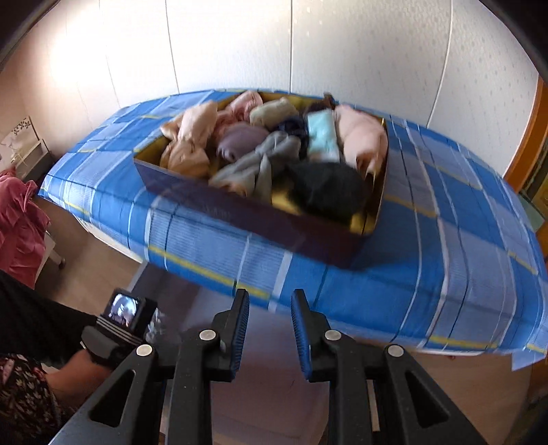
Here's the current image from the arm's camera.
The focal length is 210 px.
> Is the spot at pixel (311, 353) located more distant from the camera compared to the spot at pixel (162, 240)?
no
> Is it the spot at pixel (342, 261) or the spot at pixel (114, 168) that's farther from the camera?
spot at pixel (114, 168)
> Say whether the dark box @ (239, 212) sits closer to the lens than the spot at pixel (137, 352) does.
no
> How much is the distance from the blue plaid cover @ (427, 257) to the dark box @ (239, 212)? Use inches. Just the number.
8.3
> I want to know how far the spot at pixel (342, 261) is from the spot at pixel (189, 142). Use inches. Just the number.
8.7
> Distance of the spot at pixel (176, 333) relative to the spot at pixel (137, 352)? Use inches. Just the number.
16.1
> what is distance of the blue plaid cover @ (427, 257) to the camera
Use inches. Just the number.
7.4
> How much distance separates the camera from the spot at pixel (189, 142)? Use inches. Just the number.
9.1
